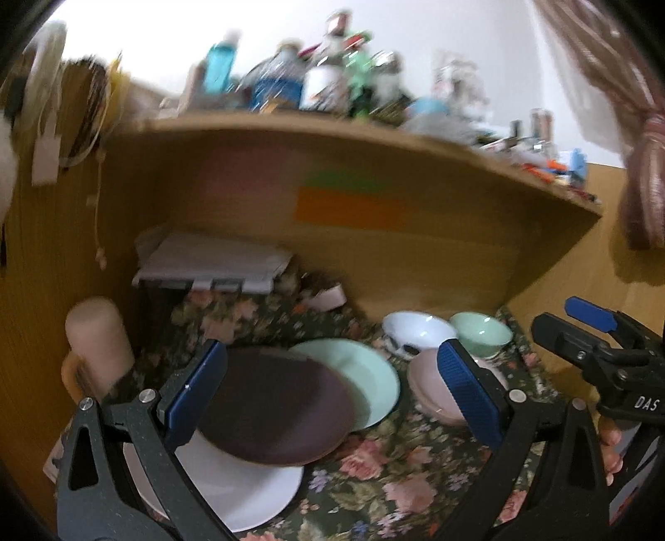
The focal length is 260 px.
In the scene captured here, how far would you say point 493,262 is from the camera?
1.648 ft

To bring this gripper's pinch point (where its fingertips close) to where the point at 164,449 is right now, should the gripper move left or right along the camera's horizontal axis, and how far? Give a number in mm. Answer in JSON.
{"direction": "left", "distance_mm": 41}

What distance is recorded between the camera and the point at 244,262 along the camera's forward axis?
372 mm

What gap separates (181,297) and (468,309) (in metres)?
0.588

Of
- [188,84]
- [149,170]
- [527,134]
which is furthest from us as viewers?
[527,134]

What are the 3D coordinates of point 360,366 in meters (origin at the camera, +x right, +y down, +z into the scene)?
(0.047, 0.159, 0.397)

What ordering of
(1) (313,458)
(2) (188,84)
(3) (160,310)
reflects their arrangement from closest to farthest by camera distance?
(1) (313,458) < (2) (188,84) < (3) (160,310)

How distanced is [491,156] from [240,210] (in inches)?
16.16

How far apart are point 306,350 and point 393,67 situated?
0.462 m

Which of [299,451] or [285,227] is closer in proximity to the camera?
[299,451]

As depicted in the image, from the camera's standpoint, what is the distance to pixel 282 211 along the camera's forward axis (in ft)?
1.480

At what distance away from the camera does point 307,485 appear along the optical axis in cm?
19.3

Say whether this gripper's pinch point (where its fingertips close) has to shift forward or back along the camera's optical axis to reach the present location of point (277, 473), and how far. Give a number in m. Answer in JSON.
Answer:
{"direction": "forward", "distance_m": 0.065}

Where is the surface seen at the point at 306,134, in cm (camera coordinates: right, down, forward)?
(-2.5, -13.1, 22.7)

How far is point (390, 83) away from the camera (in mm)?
296

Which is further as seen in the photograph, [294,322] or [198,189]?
[198,189]

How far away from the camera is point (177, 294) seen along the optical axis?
1.205 ft

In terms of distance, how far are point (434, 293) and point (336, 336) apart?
24.1cm

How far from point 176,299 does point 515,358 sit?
680 millimetres

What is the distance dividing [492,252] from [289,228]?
17.29 inches

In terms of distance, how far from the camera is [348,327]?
17.45 inches

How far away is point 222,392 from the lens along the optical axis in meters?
0.296

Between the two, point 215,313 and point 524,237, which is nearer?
point 215,313

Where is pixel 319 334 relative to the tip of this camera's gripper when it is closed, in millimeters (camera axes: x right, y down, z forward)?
(-20, 73, 279)

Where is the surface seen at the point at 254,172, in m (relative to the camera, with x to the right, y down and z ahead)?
(-0.140, -0.173, 0.424)

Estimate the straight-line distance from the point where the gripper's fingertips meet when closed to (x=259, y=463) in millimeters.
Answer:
194

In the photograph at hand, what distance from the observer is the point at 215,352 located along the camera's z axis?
89mm
